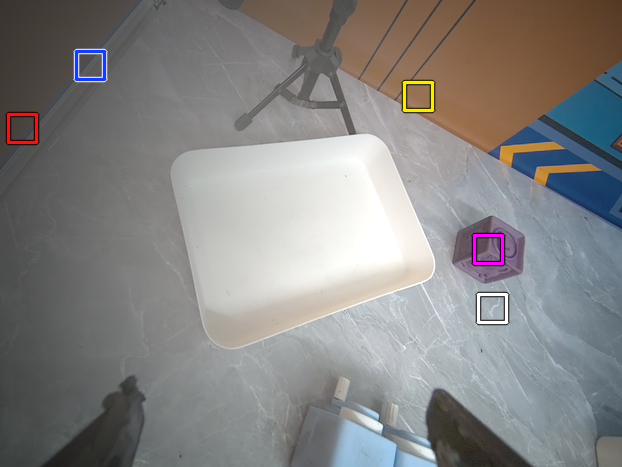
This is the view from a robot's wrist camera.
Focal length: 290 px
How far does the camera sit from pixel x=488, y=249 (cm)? 38.3
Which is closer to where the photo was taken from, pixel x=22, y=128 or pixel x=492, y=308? pixel x=22, y=128
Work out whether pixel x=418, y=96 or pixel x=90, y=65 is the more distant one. pixel x=418, y=96
